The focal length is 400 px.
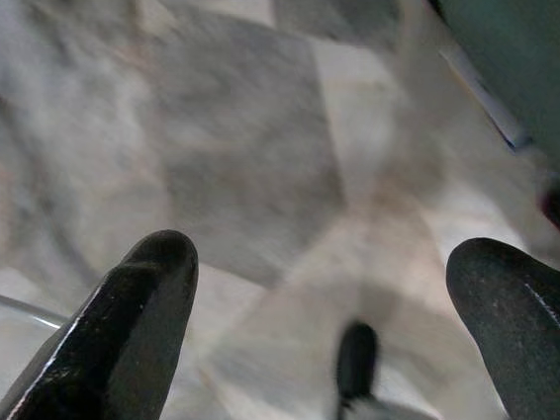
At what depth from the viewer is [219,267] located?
69.2cm

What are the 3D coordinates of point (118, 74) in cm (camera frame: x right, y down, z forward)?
(-31.7, -26.7, 81.3)

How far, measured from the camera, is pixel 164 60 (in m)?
0.799

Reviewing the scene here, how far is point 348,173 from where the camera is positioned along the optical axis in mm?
696

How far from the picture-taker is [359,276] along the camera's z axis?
0.665 meters

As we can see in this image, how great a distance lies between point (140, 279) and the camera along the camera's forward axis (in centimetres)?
7.3

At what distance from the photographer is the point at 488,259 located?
85mm

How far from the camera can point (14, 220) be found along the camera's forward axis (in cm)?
80.6

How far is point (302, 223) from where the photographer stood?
688 millimetres

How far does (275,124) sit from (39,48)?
525 millimetres

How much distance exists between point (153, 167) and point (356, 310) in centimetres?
44.5

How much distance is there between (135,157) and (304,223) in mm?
346

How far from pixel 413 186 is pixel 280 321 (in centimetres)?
32.1

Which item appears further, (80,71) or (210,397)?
(80,71)

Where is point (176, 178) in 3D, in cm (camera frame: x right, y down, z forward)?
(-18.6, -5.7, 73.9)

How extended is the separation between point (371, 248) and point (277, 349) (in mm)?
228

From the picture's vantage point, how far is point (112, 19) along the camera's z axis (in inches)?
32.81

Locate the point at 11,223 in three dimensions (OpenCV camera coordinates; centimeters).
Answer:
(-52.0, 2.7, 80.5)

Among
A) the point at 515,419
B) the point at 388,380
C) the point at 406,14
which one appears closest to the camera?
the point at 515,419

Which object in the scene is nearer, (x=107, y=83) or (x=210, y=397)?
(x=210, y=397)

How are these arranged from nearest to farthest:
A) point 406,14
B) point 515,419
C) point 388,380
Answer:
1. point 515,419
2. point 388,380
3. point 406,14

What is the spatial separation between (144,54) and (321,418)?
0.740 m

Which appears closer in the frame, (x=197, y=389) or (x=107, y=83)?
(x=197, y=389)
